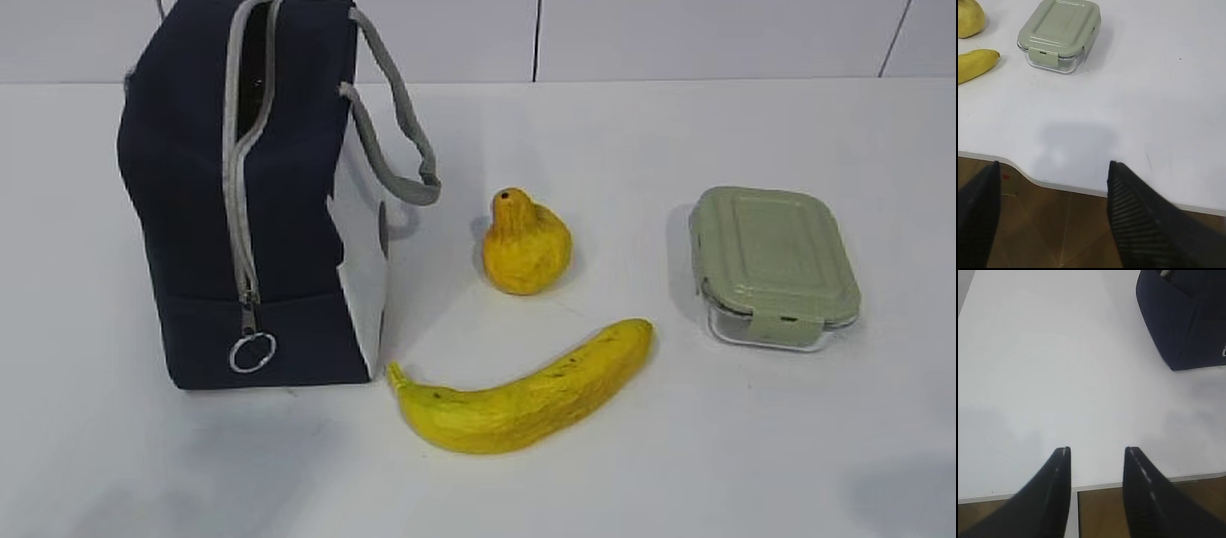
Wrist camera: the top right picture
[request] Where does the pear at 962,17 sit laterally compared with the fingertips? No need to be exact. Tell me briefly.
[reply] For the pear at 962,17: 14 centimeters left.
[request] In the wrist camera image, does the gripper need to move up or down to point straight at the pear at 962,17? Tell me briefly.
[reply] It has to go up to point at the pear at 962,17.
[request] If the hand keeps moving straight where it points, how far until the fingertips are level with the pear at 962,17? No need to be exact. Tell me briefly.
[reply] Roughly 40 centimeters.
